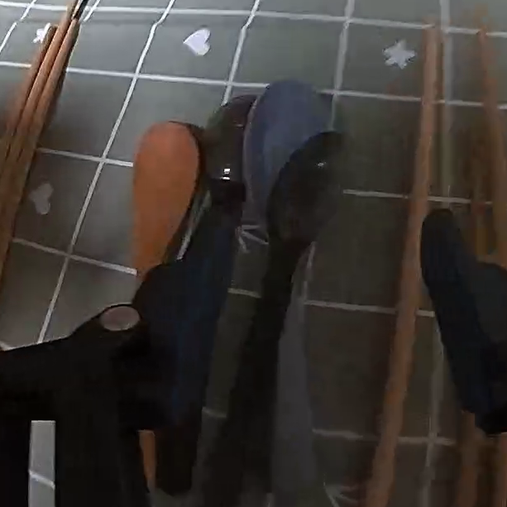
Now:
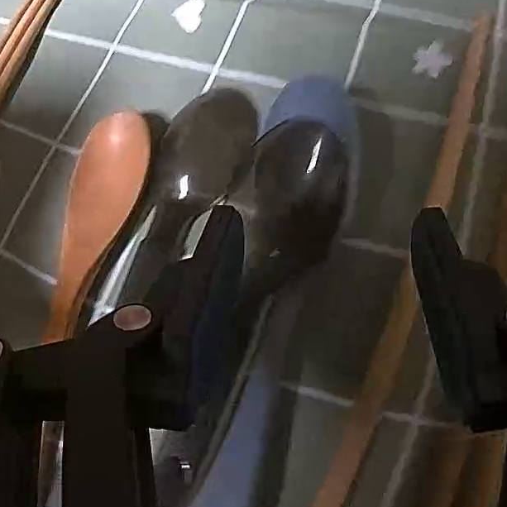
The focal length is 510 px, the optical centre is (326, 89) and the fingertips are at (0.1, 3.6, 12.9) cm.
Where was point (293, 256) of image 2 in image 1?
[309, 223]
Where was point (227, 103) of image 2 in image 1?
[246, 108]
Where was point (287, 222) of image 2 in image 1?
[299, 199]
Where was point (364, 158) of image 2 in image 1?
[360, 132]
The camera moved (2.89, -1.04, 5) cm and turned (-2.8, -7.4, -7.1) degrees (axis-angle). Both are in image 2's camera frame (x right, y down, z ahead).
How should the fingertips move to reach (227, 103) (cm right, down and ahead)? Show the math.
Match in image 1: (246, 108)
Lens distortion: small
Without the rotation = (246, 108) rotated by (2.8, 7.4, 7.1) degrees = (312, 77)
Disparity in x = 312 − 227 = 85 px
Pixels from centre = 312 − 326 = -14 px
Depth = (focal length × move right − pixels from centre × move ahead) ÷ disparity = (510 × 2.89 − (-14) × 5) ÷ 85 = (1473.9 − (-70)) ÷ 85 = 1543.9 ÷ 85 = 18.2 cm
Right of the camera = (x − centre x) × depth ÷ focal length = (227 − 326) × 18.2 ÷ 510 = -3.5 cm
Down from the camera = (y − centre y) × depth ÷ focal length = (103 − 89) × 18.2 ÷ 510 = 0.5 cm
From the fingertips = (right, down, depth) − fingertips = (-3.5, 0.5, 18.2) − (0.1, 3.6, 12.9) = (-3.6, -3.1, 5.3) cm
Between the fingers? no
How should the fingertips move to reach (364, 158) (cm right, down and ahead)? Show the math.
Match in image 1: (360, 132)
Lens distortion: small
Without the rotation = (360, 132) rotated by (2.8, 7.4, 7.1) degrees = (423, 116)
Disparity in x = 423 − 364 = 59 px
Pixels from centre = 423 − 326 = 97 px
Depth = (focal length × move right − pixels from centre × move ahead) ÷ disparity = (510 × 2.89 − 97 × 5) ÷ 59 = (1473.9 − 485) ÷ 59 = 988.9 ÷ 59 = 16.8 cm
Right of the camera = (x − centre x) × depth ÷ focal length = (364 − 326) × 16.8 ÷ 510 = 1.3 cm
Down from the camera = (y − centre y) × depth ÷ focal length = (158 − 89) × 16.8 ÷ 510 = 2.3 cm
From the fingertips = (right, down, depth) − fingertips = (1.3, 2.3, 16.8) − (0.1, 3.6, 12.9) = (1.2, -1.3, 3.9) cm
Between the fingers? no
